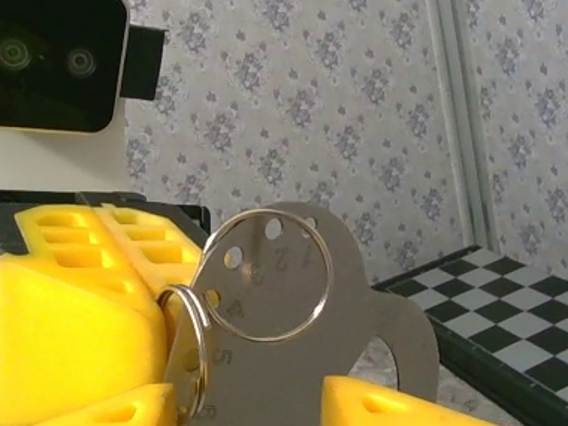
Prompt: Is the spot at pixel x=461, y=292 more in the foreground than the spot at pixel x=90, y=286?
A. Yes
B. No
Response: B. No

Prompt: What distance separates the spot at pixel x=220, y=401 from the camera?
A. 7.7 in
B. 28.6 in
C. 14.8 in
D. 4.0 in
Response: D. 4.0 in

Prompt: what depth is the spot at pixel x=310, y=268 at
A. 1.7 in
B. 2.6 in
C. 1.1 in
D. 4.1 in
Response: D. 4.1 in

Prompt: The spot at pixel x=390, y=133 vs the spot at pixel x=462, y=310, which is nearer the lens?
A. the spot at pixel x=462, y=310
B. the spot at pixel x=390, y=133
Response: A. the spot at pixel x=462, y=310

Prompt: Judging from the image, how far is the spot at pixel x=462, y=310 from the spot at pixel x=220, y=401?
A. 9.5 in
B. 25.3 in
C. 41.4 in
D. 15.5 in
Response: B. 25.3 in

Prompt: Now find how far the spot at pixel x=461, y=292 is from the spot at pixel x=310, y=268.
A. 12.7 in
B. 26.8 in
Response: B. 26.8 in

